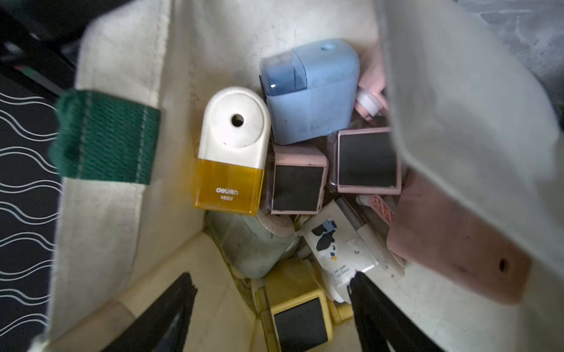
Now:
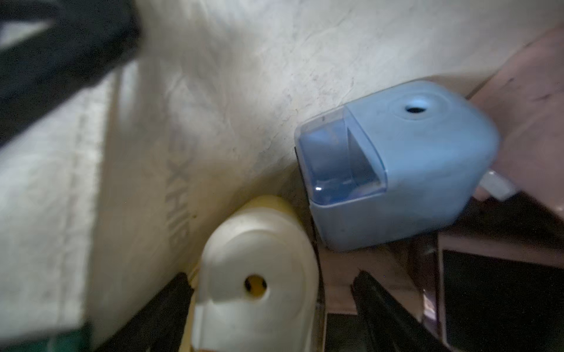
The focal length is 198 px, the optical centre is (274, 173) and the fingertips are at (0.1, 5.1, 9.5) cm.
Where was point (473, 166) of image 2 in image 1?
[348, 76]
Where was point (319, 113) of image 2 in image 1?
[275, 53]
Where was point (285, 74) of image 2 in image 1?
[255, 19]
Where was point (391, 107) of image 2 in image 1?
[314, 47]
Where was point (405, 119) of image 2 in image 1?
[319, 51]
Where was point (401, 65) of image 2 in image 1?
[322, 27]
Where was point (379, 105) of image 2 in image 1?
[309, 46]
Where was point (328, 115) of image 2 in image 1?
[281, 54]
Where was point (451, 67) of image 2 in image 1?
[350, 35]
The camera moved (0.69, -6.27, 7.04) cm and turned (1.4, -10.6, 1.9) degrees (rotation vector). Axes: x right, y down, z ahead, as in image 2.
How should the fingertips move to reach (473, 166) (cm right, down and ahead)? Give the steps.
Same point in image 1: (348, 76)
Lens distortion: small, but non-square pixels can throw off triangulation
Depth by eye ≈ 7.6 cm
Right of the camera = (x - centre x) * depth / focal length = (473 - 274) * 7.6 / 198 = 7.6 cm
Down from the camera = (y - centre y) * depth / focal length = (166 - 173) * 7.6 / 198 = -0.3 cm
Offset = (right, down, depth) - fingertips = (7.6, -0.3, 7.6) - (0.1, 5.1, 9.5) = (7.5, -5.4, -1.9) cm
Would closing now pinch that exact spot? no
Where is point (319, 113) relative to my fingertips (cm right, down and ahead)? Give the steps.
Same point in image 1: (275, 53)
Lens distortion: small, but non-square pixels can throw off triangulation
Depth by eye ≈ 10.4 cm
Right of the camera ≈ 2.4 cm
Down from the camera ≈ -2.9 cm
Offset = (right, down, depth) - fingertips = (2.4, -2.9, 10.4) - (0.1, 5.1, 9.5) = (2.3, -8.0, 0.9) cm
Would closing now pinch that exact spot? no
